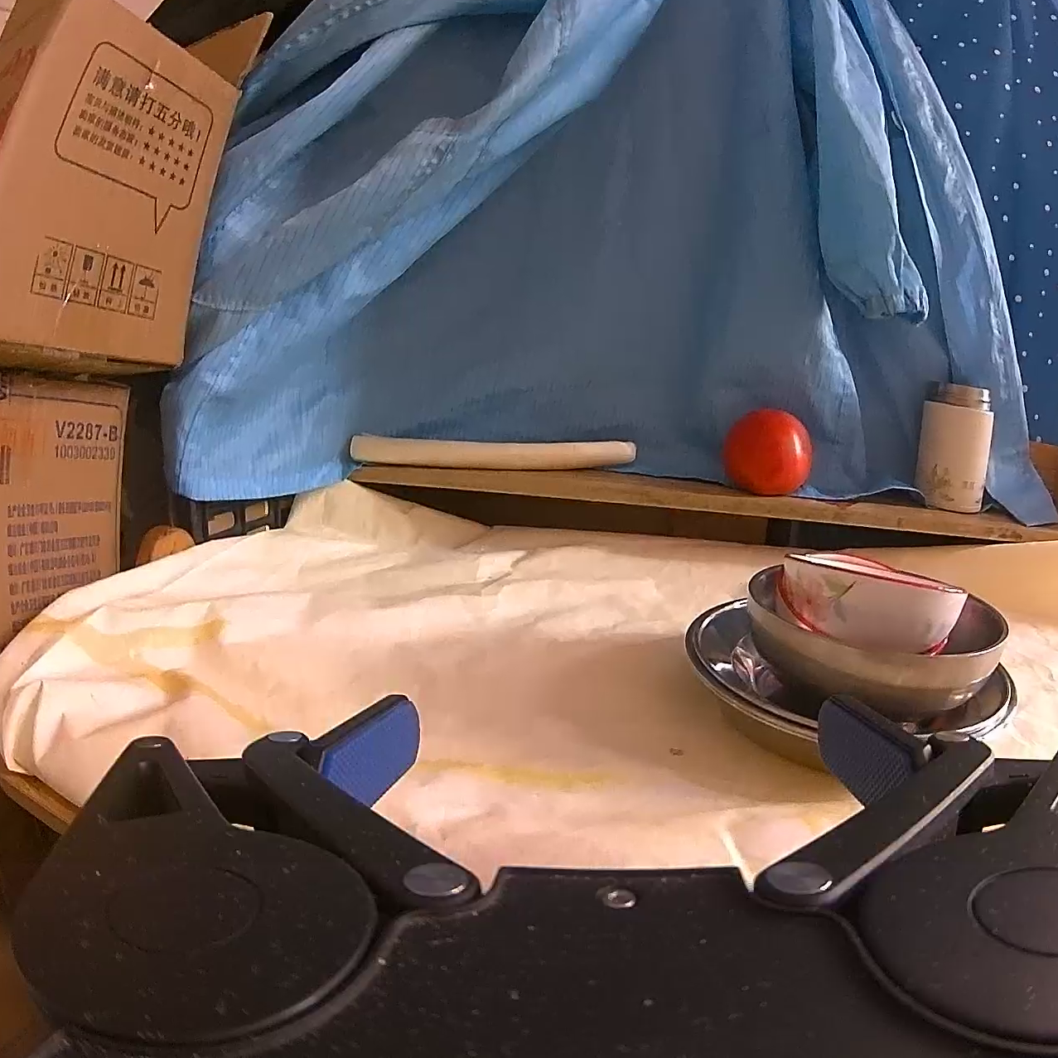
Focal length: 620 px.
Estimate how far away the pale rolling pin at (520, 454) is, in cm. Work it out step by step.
Physical size ≈ 23.9 cm
Endpoints: (349, 450), (633, 457)
Size in the image = sqrt((633 - 349)^2 + (457 - 450)^2) = 284 px
Depth = focal length * physical size / size in the image = 620 * 23.9 / 284 = 52.2 cm
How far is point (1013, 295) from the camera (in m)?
0.48
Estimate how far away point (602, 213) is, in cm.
48.5
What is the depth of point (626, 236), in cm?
49.0
